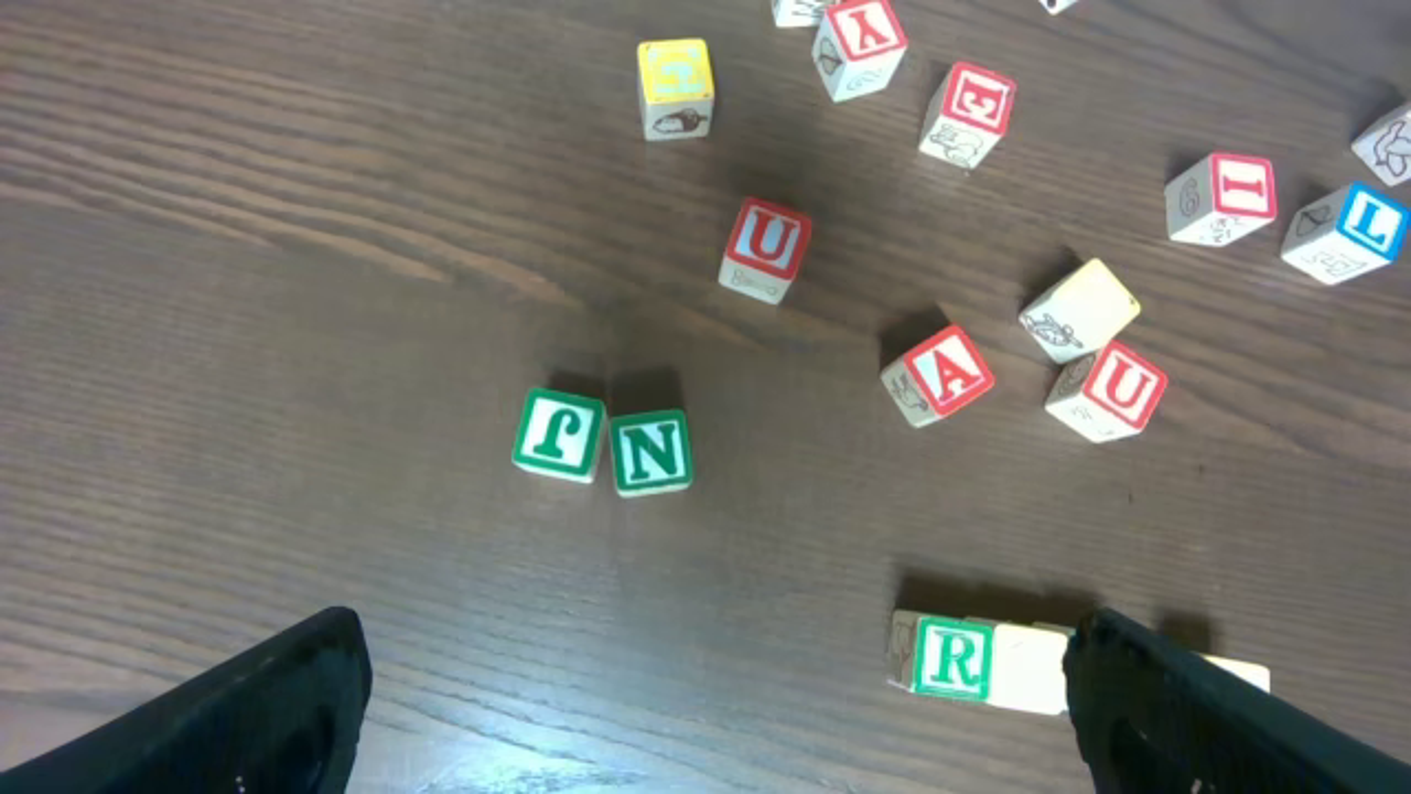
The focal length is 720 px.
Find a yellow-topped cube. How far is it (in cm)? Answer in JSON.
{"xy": [673, 87], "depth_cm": 30.5}
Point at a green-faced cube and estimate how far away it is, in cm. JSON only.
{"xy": [561, 422], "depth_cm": 27.3}
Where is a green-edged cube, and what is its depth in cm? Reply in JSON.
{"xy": [942, 647], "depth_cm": 26.9}
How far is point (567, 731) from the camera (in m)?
0.280
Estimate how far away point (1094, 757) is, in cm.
8.5
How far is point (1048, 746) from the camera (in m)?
0.294
